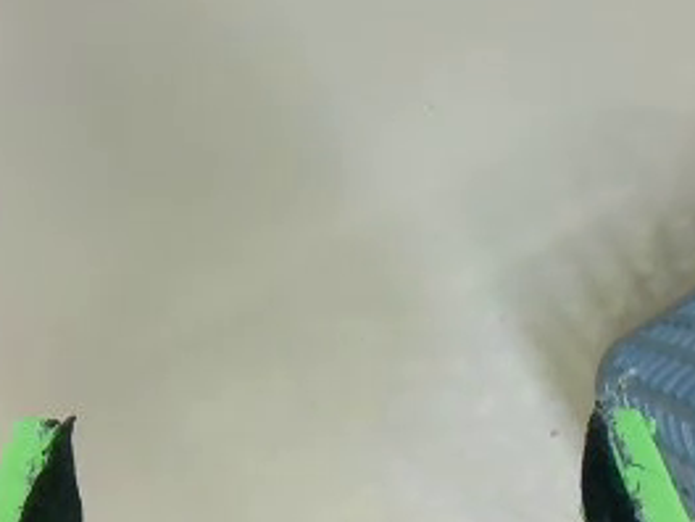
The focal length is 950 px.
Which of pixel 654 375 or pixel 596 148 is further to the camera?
pixel 596 148

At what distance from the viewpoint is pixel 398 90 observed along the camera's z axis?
34.2 cm

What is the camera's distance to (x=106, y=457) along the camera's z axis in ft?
1.123

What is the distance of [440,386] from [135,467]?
0.116 m

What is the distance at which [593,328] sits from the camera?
349 millimetres

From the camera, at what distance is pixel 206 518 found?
34.5 centimetres

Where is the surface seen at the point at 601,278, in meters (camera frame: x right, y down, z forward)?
(0.095, 0.007, 0.348)

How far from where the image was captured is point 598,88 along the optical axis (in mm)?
345

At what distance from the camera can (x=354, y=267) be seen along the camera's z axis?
1.127ft

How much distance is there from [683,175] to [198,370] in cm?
19.6

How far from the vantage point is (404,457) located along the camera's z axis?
347mm

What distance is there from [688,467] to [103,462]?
8.21 inches

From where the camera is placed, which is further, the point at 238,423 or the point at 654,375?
the point at 238,423

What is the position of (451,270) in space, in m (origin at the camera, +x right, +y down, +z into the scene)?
(0.038, 0.004, 0.345)

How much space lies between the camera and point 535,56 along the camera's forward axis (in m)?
0.344

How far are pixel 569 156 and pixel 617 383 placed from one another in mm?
86

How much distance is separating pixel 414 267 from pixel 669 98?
0.118m

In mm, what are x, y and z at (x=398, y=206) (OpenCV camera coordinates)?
(19, -19, 343)

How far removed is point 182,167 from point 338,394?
9.9cm

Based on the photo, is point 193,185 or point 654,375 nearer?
point 654,375

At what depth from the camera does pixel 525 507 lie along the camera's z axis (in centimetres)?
35.0
